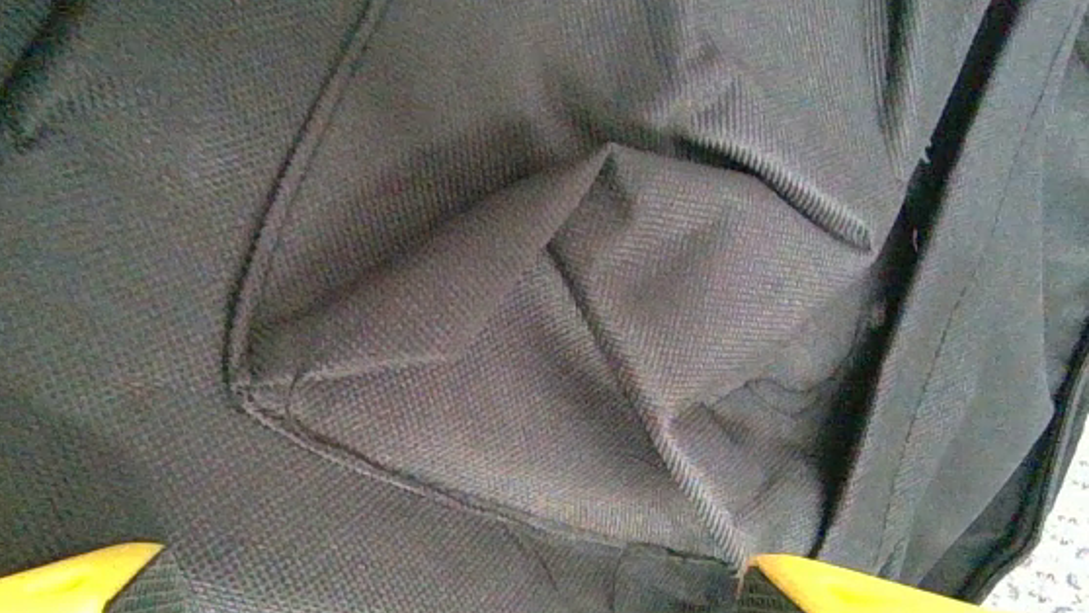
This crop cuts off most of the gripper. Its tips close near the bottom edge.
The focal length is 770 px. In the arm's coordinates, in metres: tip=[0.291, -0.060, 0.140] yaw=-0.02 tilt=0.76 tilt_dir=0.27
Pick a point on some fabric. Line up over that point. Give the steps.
Fabric: pixel (479, 239)
Where the gripper would land: (356, 520)
Error right in the picture ≈ 0.022 m
Error up in the picture ≈ 0.038 m
Picture right, in the arm's axes = (cos(yaw), sin(yaw)) = (cos(-0.02), sin(-0.02)) = (1.000, -0.020)
Picture up, in the arm's axes = (-sin(yaw), cos(yaw)) = (0.020, 1.000)
Move = error right × picture right + error up × picture up = 0.022 × (1.000, -0.020) + 0.038 × (0.020, 1.000) = (0.023, 0.038) m
Target = tip + move = (0.291, -0.060) + (0.023, 0.038) = (0.314, -0.022) m
Length of the move = √(0.023² + 0.038²) = 0.044 m
Lined up already (within 0.02 m)? 0.044 ≥ 0.02, so no
